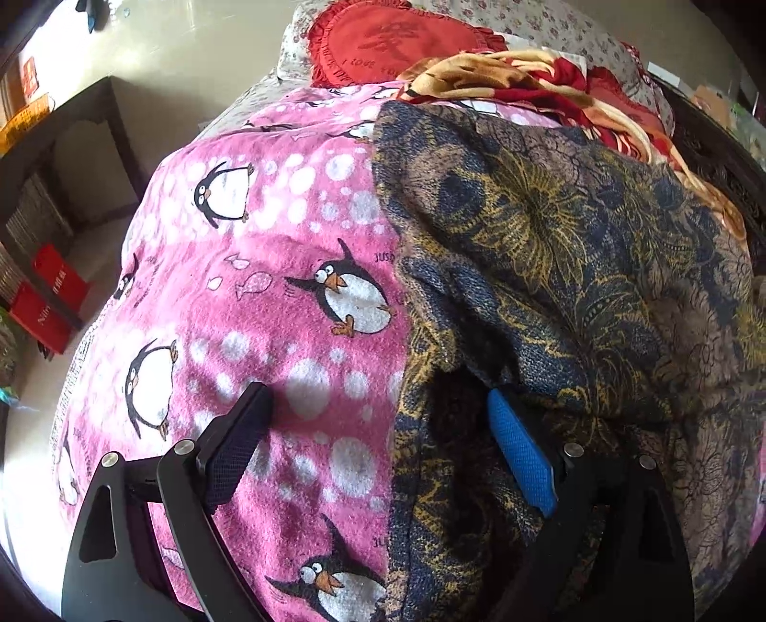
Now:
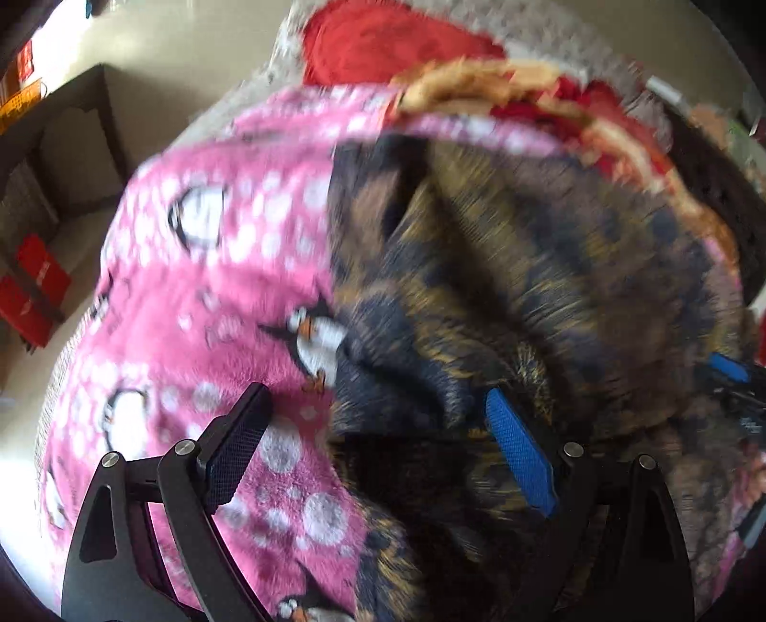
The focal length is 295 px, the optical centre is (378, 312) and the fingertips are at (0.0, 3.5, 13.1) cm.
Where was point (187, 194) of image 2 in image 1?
[212, 175]
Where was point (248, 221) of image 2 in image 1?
[274, 194]
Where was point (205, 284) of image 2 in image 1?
[232, 251]
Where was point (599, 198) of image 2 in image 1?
[605, 161]
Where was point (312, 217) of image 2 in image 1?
[335, 187]
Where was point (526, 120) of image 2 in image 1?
[526, 105]
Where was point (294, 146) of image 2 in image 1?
[311, 131]
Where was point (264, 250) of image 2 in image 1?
[291, 217]
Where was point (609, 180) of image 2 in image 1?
[614, 149]
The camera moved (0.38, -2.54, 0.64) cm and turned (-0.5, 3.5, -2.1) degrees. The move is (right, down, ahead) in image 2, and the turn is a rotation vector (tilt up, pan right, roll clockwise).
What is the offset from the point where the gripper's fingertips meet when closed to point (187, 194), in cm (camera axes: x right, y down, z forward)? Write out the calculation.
Match in image 1: (212, 175)
Lens distortion: too large to triangulate
Depth ~ 16.1 cm
Right of the camera ~ -13.3 cm
Down from the camera ~ -8.2 cm
From the fingertips = (right, down, depth) - fingertips = (-13.3, -8.2, 16.1) - (0.0, 3.5, 13.1) = (-13.3, -11.7, 3.0) cm
If I closed now, would that point be between the fingertips? no
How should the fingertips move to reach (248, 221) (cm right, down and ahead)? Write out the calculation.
Match in image 1: (274, 194)
Lens distortion: too large to triangulate
Depth ~ 15.9 cm
Right of the camera ~ -7.8 cm
Down from the camera ~ -5.5 cm
From the fingertips = (right, down, depth) - fingertips = (-7.8, -5.5, 15.9) - (0.0, 3.5, 13.1) = (-7.8, -9.0, 2.8) cm
If I closed now, would that point be between the fingertips? no
